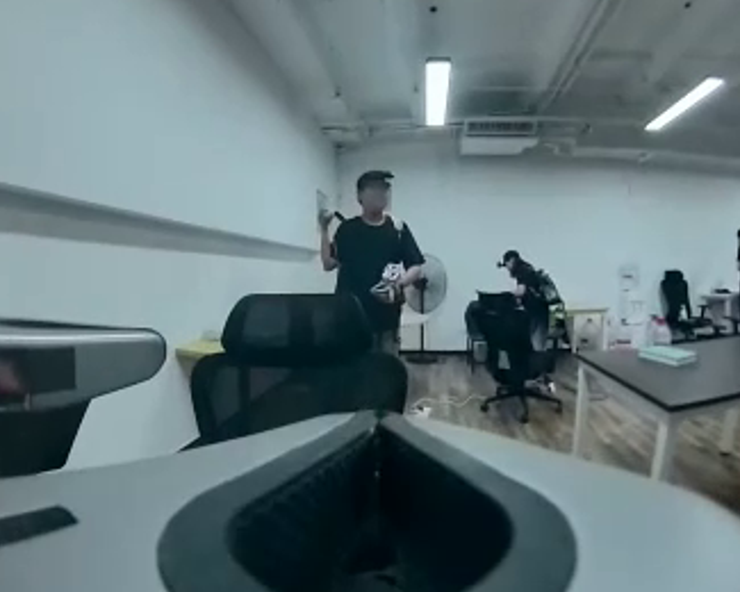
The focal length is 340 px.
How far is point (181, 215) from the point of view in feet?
5.76

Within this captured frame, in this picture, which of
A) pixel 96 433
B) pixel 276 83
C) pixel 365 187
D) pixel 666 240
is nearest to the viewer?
pixel 96 433

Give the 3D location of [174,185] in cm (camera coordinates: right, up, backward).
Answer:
(-107.8, 58.1, -167.8)

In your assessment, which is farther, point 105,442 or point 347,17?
point 347,17

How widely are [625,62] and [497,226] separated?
241.1 centimetres

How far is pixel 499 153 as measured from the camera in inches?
157.57

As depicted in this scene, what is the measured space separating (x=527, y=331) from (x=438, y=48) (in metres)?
2.63

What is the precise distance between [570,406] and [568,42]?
3.24 m

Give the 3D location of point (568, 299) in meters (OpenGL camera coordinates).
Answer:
(2.483, -0.088, -3.982)

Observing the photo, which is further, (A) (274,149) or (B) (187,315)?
(A) (274,149)

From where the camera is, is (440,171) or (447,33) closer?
(447,33)

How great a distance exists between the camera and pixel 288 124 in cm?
296.7

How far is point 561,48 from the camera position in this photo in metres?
2.48

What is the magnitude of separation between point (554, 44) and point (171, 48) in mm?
3135

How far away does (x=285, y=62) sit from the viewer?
2587 mm

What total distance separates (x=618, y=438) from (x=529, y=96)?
359.9cm

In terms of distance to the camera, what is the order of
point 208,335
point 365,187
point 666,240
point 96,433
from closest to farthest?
point 96,433, point 365,187, point 208,335, point 666,240

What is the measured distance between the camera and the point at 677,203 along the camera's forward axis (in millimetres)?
3596

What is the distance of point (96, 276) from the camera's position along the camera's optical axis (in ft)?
4.40

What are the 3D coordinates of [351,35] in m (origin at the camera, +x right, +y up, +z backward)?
(-0.168, 2.203, -2.433)

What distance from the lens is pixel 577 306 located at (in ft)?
12.95

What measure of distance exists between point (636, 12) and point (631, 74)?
3.393 feet

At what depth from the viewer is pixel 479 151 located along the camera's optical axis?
3989 millimetres
